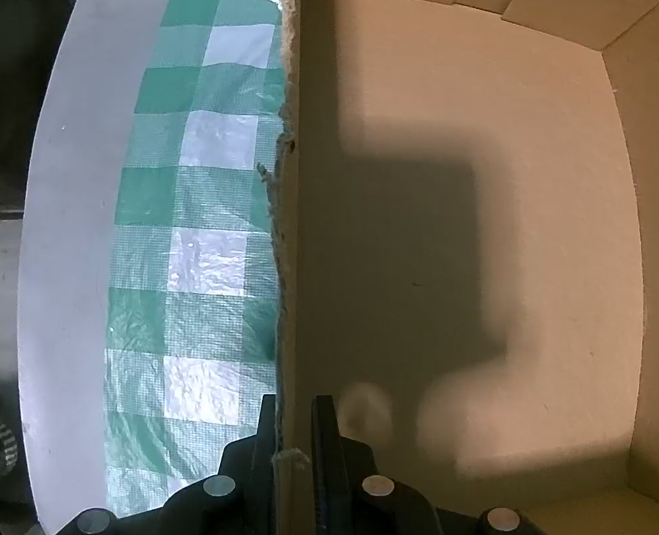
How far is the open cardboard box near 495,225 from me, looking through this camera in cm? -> 19.3
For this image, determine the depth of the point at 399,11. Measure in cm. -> 20.4
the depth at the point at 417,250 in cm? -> 18.8
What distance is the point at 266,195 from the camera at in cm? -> 18.4
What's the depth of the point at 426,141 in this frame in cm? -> 19.5
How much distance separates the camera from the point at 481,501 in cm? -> 17.7
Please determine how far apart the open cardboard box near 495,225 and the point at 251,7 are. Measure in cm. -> 17.8
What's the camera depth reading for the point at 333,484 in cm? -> 7.9
